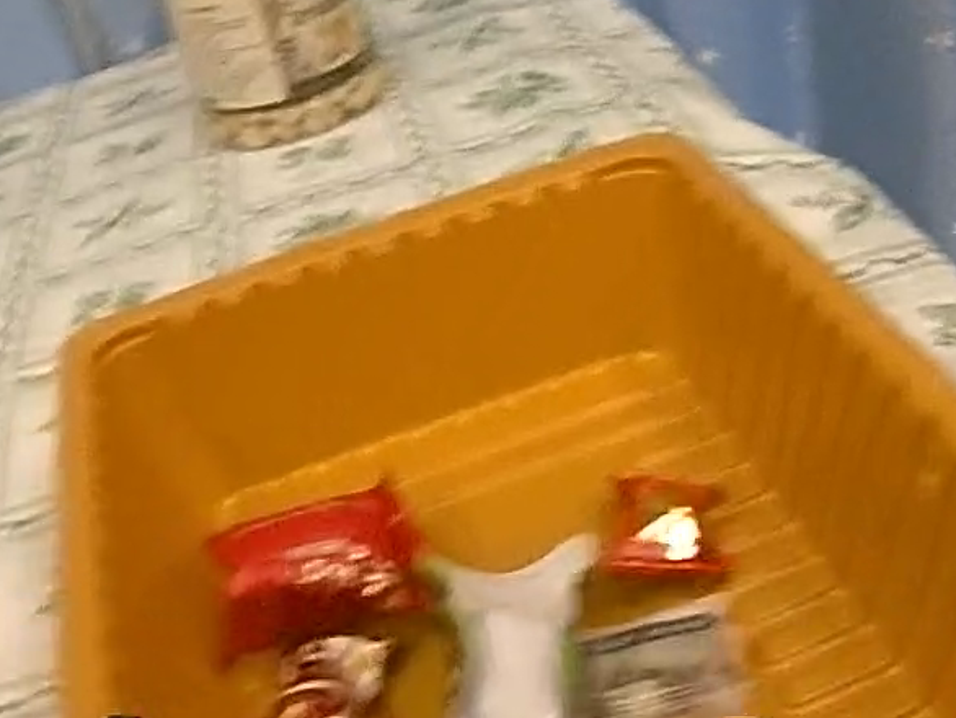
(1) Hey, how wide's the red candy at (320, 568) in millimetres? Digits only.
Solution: 35
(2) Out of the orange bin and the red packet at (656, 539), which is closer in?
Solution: red packet
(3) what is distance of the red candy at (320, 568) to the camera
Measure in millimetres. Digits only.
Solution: 320
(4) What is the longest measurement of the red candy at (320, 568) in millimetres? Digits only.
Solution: 54
